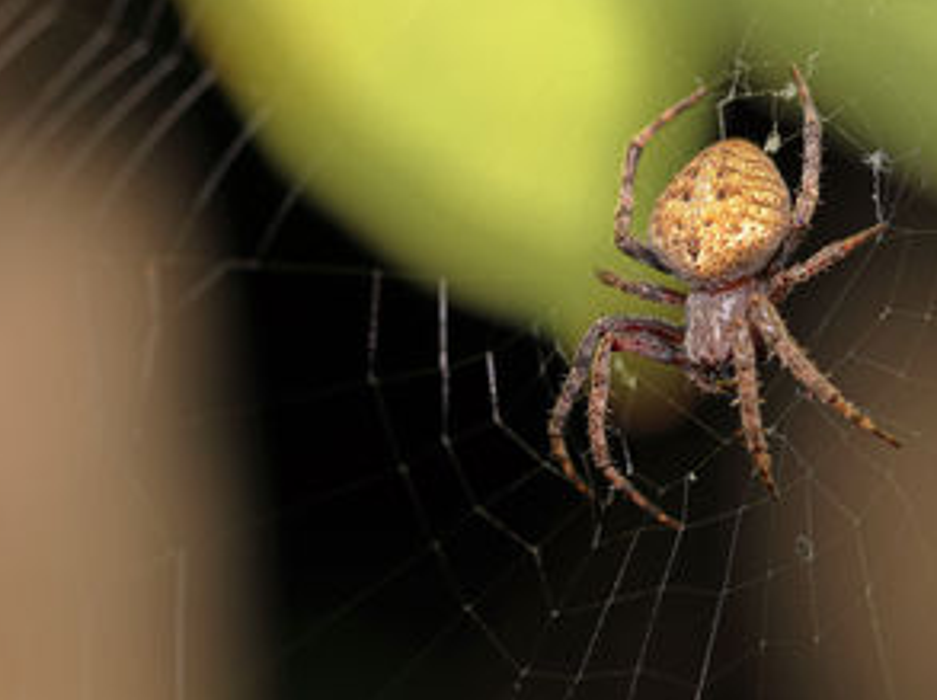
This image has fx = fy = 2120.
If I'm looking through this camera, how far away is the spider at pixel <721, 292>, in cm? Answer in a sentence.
The camera sees the spider at pixel <721, 292> at a depth of 8.6 cm.
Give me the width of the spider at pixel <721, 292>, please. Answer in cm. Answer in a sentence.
Measured across, the spider at pixel <721, 292> comes to 1.4 cm.
